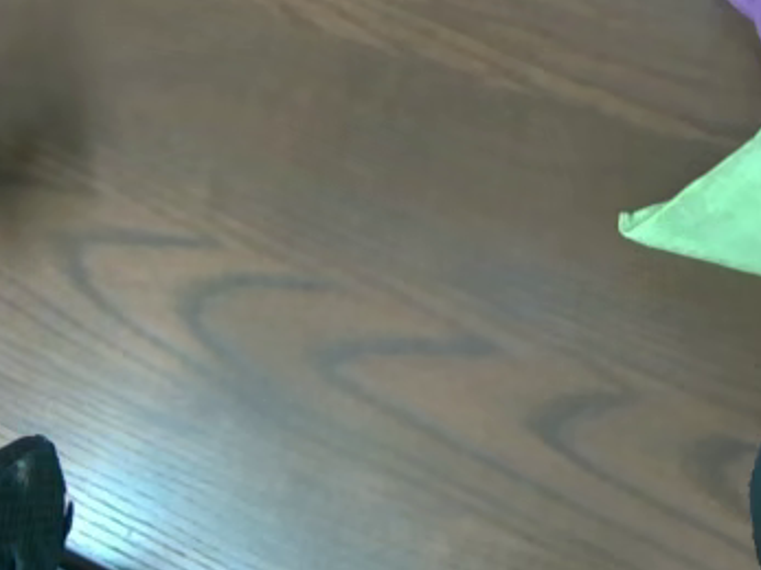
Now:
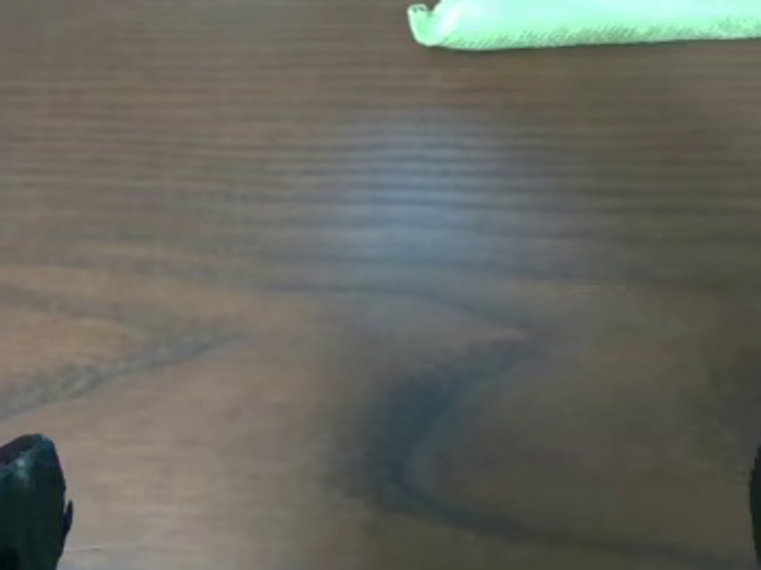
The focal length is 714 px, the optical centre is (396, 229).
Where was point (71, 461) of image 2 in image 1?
[423, 381]
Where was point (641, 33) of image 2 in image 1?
[734, 265]
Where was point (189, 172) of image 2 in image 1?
[494, 265]
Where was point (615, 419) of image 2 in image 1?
[649, 442]
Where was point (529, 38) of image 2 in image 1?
[676, 250]
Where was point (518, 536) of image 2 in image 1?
[593, 472]
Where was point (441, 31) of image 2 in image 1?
[633, 230]
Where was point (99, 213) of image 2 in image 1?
[450, 273]
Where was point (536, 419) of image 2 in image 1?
[615, 430]
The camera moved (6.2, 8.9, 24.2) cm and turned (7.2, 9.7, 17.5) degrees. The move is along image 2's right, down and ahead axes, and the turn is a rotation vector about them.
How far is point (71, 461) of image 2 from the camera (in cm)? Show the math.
Same point in image 1: (423, 381)
Lens distortion: small
Without the rotation = (423, 381) rotated by (-7.2, -9.7, -17.5) degrees = (363, 480)
Shift in x = 363 - 71 = 292 px
Pixels from centre = 363 - 396 = -33 px
Depth = (focal length * move right - pixels from centre * move ahead) / shift = (714 * 6.2 - (-33) * 24.2) / 292 = (4426.8 - (-798.6)) / 292 = 5225.4 / 292 = 17.9 cm
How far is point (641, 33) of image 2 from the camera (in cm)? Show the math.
Same point in image 1: (734, 265)
Lens distortion: small
Without the rotation = (734, 265) rotated by (-7.2, -9.7, -17.5) degrees = (607, 269)
Shift in y = 269 - 33 = 236 px
Pixels from centre = 269 - 229 = 40 px
Depth = (focal length * move down - pixels from centre * move ahead) / shift = (714 * 8.9 - 40 * 24.2) / 236 = (6354.6 - 968) / 236 = 5386.6 / 236 = 22.8 cm
